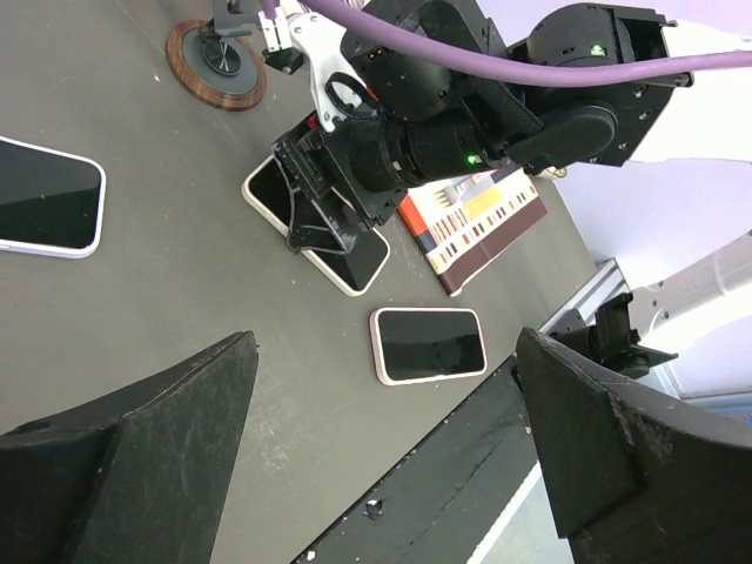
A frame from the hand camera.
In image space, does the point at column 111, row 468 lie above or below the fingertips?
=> below
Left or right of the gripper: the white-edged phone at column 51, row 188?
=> left
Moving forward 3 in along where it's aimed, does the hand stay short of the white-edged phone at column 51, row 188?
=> yes
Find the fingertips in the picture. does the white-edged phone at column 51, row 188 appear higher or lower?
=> higher
